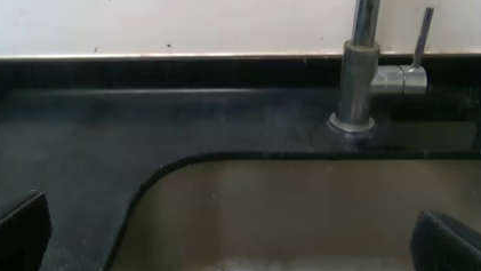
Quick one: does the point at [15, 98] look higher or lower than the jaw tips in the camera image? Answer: higher
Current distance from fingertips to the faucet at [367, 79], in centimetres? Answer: 35.2 centimeters
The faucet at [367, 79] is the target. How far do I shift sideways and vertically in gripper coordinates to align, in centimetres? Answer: right: 14.6 centimeters, down: 11.3 centimeters
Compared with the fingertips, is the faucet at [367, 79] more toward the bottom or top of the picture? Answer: top
